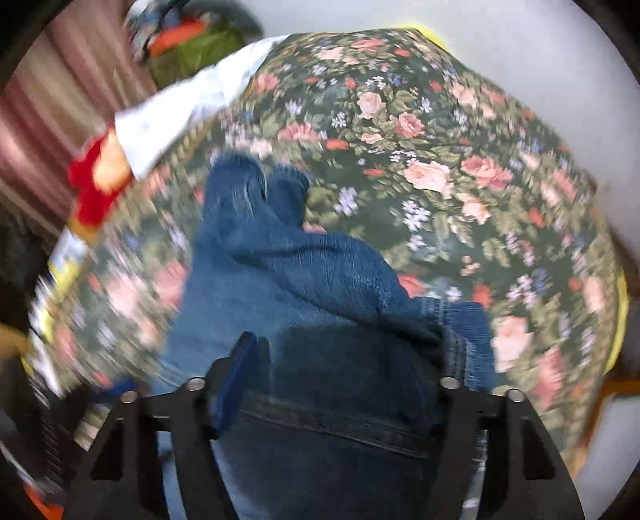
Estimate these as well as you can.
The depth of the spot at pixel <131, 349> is 22.0 centimeters.
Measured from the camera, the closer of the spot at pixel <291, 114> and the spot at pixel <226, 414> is the spot at pixel <226, 414>.
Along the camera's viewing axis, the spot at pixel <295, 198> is 20.4 centimeters out.
